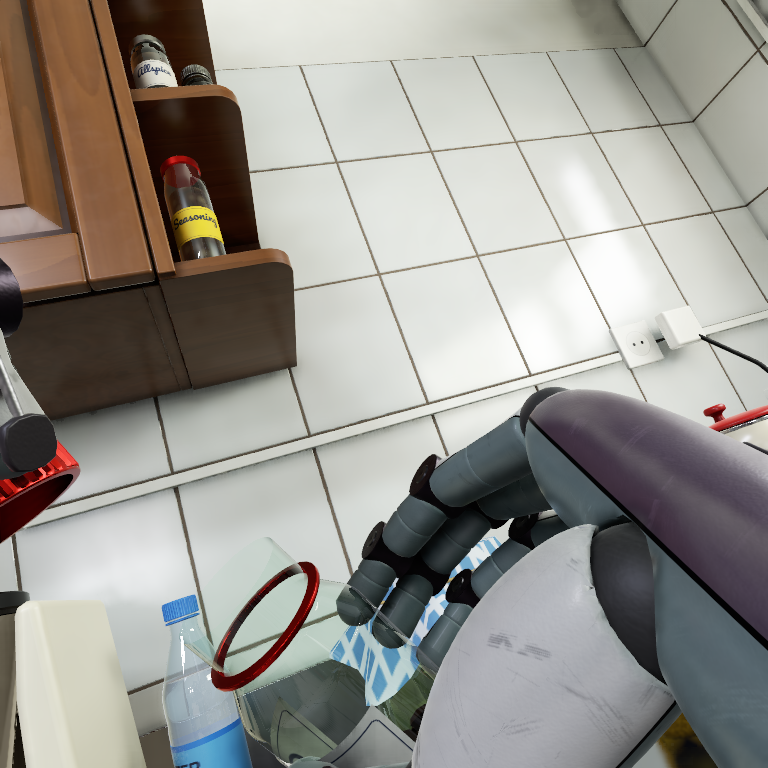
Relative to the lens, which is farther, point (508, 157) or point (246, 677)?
point (508, 157)

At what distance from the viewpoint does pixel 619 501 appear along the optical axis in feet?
0.273

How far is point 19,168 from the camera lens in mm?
530

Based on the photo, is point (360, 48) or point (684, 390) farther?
point (360, 48)

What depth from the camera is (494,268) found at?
3.313ft

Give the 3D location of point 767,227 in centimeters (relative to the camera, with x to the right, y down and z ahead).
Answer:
(84.8, -34.6, 119.5)

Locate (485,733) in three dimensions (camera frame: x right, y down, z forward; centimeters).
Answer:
(1.5, 5.1, 7.8)

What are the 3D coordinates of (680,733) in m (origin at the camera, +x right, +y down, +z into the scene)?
(0.242, 0.285, 0.441)

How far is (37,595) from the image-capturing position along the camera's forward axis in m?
0.673

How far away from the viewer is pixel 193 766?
1.513ft

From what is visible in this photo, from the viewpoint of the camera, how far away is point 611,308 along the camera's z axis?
103.5cm

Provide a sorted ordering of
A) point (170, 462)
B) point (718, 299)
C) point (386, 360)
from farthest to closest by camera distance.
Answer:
1. point (718, 299)
2. point (386, 360)
3. point (170, 462)

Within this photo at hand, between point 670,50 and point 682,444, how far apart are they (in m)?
1.607

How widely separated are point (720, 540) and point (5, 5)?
0.838m

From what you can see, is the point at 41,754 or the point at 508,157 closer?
the point at 41,754

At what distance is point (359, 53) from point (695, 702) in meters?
1.311

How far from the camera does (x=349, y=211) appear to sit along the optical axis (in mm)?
987

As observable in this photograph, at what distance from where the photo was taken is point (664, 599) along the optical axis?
0.068 meters

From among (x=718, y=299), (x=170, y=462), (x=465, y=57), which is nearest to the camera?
(x=170, y=462)

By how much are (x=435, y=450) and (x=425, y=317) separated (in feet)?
0.777

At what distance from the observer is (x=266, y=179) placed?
97.3 centimetres

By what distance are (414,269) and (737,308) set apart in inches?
26.94

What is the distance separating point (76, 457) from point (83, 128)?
42.2cm
